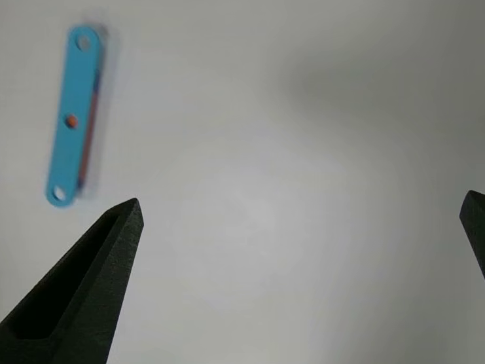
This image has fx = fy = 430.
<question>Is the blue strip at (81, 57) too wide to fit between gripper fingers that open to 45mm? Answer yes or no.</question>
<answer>No.</answer>
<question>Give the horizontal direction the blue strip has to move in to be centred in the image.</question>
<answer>Right.</answer>
